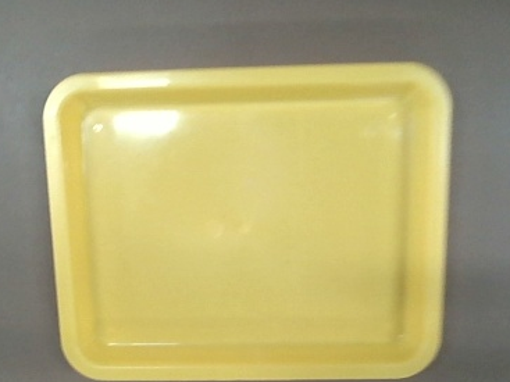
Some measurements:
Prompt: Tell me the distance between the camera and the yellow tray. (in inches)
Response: 19 inches

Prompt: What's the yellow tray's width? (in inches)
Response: 13 inches

